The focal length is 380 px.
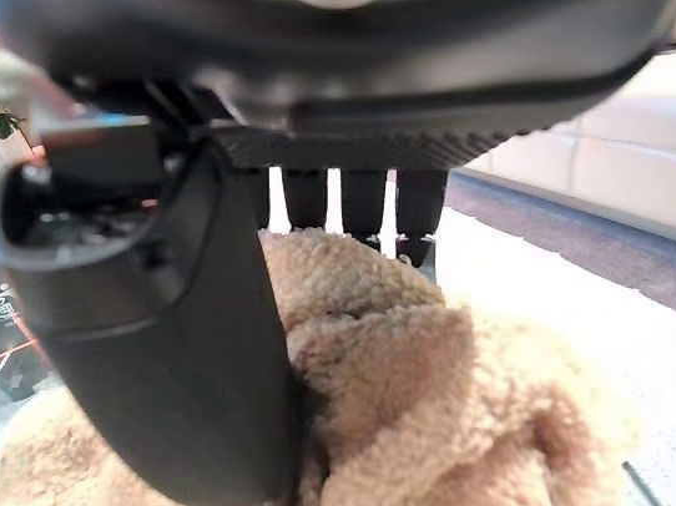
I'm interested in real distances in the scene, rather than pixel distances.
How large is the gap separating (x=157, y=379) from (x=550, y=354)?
0.233 feet

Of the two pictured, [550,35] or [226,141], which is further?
[226,141]

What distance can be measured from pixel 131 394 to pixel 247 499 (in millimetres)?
34

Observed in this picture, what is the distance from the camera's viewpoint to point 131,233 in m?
0.05

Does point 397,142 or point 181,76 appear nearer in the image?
point 181,76

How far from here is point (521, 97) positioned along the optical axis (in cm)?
5.2

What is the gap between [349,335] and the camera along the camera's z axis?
75mm

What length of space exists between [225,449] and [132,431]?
15mm

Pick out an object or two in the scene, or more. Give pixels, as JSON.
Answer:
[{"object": "fuzzy cloth", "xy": [433, 449]}]

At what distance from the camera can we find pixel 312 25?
0.145 feet

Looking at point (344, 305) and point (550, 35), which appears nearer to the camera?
point (550, 35)

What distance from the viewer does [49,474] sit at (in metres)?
0.09

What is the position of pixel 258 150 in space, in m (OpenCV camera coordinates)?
(-0.016, -0.021, 0.077)

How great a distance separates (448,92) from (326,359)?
0.05m

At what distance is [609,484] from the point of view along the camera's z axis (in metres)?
0.07

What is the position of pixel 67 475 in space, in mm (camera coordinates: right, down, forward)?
(-65, 53, 87)

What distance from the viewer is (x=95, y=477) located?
0.09 metres

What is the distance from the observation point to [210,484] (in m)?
0.07
